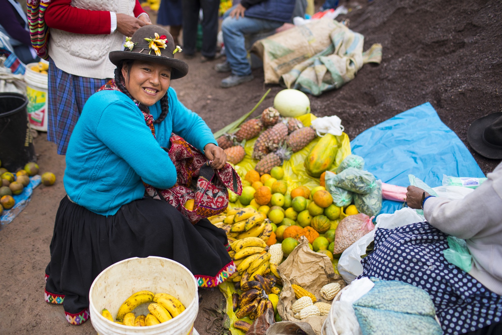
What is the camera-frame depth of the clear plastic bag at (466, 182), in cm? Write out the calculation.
Edge pixels: (442, 180), (482, 183)
Real size parallel to the image plane ~ 32.9 cm
Size in the image = sqrt((482 - 442)**2 + (183 - 180)**2) = 40 px
Focal length ~ 310 px
Depth = focal length * real size / size in the image = 310 * 32.9 / 40 = 255.0 cm
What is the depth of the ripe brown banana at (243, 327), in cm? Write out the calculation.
Edge pixels: (234, 322), (248, 329)
Real size parallel to the image plane ~ 11.9 cm
Size in the image = sqrt((248 - 234)**2 + (329 - 322)**2) = 16 px
Depth = focal length * real size / size in the image = 310 * 11.9 / 16 = 230.6 cm
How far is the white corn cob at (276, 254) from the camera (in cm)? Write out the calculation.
Edge pixels: (276, 243), (276, 264)
Real size parallel to the image plane ~ 18.8 cm
Size in the image = 264 - 243 = 21 px
Depth = focal length * real size / size in the image = 310 * 18.8 / 21 = 277.5 cm
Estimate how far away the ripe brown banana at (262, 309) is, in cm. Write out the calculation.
Edge pixels: (263, 298), (257, 317)
Real size parallel to the image plane ~ 14.6 cm
Size in the image = sqrt((263 - 257)**2 + (317 - 298)**2) = 20 px
Depth = focal length * real size / size in the image = 310 * 14.6 / 20 = 226.3 cm
